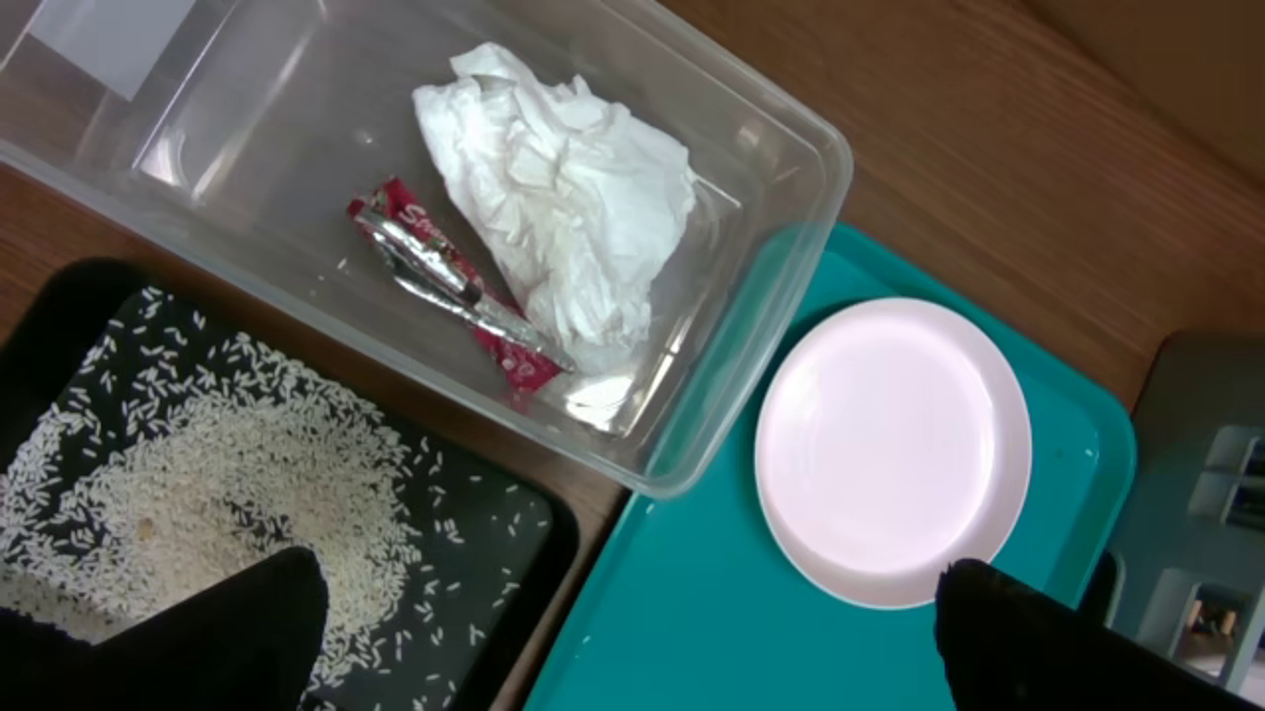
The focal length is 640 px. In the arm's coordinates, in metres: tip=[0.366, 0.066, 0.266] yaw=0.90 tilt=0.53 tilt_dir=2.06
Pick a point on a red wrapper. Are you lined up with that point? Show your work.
Red wrapper: pixel (528, 368)
Going straight down, the gripper lands at: (539, 448)
Offset right in the picture ≈ 0.000 m
Offset up in the picture ≈ 0.034 m
Picture right, in the arm's axes = (cos(yaw), sin(yaw)) = (cos(0.90), sin(0.90)) = (0.622, 0.783)
Picture up, in the arm's axes = (-sin(yaw), cos(yaw)) = (-0.783, 0.622)
Move = offset right × picture right + offset up × picture up = 0.000 × (0.622, 0.783) + 0.034 × (-0.783, 0.622) = (-0.027, 0.021) m
Goal = tip + move = (0.366, 0.066) + (-0.027, 0.021) = (0.339, 0.087) m
Distance to move = √((-0.027)² + 0.021²) = 0.034 m
Lined up (within 0.02 m)? 0.034 ≥ 0.02, so no
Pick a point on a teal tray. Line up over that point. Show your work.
Teal tray: pixel (700, 631)
Going straight down, the gripper lands at: (539, 448)
Offset right in the picture ≈ 0.102 m
Offset up in the picture ≈ -0.121 m
Picture right, in the arm's axes = (cos(yaw), sin(yaw)) = (cos(0.90), sin(0.90)) = (0.622, 0.783)
Picture up, in the arm's axes = (-sin(yaw), cos(yaw)) = (-0.783, 0.622)
Move = offset right × picture right + offset up × picture up = 0.102 × (0.622, 0.783) + (-0.121) × (-0.783, 0.622) = (0.158, 0.005) m
Goal = tip + move = (0.366, 0.066) + (0.158, 0.005) = (0.524, 0.071) m
Distance to move = √(0.158² + 0.005²) = 0.158 m
Lined up before moving (within 0.02 m)? 0.158 ≥ 0.02, so no
